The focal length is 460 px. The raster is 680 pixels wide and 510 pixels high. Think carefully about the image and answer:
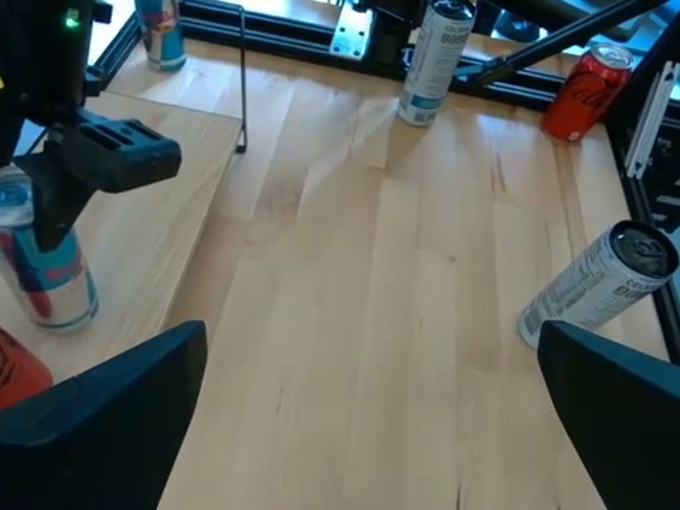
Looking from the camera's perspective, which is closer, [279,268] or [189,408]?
[189,408]

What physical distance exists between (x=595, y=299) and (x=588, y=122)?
1.188ft

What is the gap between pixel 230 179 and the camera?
1.777ft

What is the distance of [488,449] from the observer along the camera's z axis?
411mm

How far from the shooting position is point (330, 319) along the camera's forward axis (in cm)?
45.9

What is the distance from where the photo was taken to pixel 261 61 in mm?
676

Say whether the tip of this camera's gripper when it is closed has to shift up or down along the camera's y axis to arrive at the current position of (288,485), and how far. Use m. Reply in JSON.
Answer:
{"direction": "down", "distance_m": 0.168}

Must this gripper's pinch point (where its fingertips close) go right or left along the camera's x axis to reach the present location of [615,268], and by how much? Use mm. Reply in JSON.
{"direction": "right", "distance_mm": 205}

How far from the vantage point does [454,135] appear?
64.3 cm

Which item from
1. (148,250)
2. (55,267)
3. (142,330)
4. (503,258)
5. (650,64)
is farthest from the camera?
(650,64)

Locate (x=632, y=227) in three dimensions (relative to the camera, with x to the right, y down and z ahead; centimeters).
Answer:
(23.3, -2.2, 37.1)

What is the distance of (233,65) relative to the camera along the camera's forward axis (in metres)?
0.660

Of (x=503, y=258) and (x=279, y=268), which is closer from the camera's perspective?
(x=279, y=268)

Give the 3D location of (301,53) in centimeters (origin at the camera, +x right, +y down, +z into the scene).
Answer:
(-5.9, -30.1, 68.3)

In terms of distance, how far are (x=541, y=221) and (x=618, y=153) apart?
0.700ft

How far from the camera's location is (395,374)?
0.437m

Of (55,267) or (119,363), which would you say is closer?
(119,363)

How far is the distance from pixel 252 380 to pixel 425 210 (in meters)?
0.288

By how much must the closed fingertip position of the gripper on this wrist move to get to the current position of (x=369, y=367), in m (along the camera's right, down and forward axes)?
(0.021, 0.087, 0.327)

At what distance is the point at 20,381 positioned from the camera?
0.288m

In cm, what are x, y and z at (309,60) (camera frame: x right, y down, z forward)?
(-4.6, -29.2, 68.9)

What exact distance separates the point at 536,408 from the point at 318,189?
33.1 centimetres

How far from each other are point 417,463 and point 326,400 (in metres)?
0.095

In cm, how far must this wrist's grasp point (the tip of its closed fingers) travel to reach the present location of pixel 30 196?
26.5

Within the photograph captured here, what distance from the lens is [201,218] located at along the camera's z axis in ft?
1.481

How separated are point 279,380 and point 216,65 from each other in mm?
471

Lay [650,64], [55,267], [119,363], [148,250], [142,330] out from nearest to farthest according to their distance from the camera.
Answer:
[119,363]
[55,267]
[142,330]
[148,250]
[650,64]
